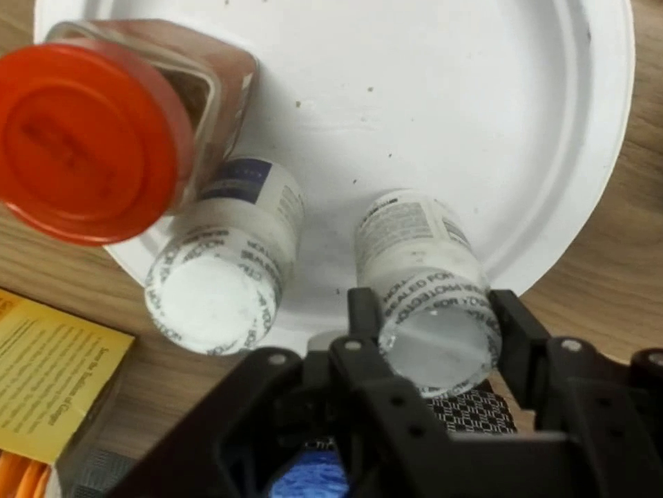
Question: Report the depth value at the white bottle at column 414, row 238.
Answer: 172 millimeters

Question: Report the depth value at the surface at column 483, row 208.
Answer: 221 millimeters

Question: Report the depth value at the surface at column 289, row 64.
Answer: 201 millimeters

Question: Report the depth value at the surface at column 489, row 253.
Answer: 223 millimeters

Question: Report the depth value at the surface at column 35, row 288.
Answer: 255 millimeters

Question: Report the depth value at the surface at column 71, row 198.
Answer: 114 millimeters

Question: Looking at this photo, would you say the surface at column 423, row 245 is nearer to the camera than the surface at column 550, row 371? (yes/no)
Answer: No

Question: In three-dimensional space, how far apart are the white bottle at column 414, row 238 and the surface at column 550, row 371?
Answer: 69 millimeters

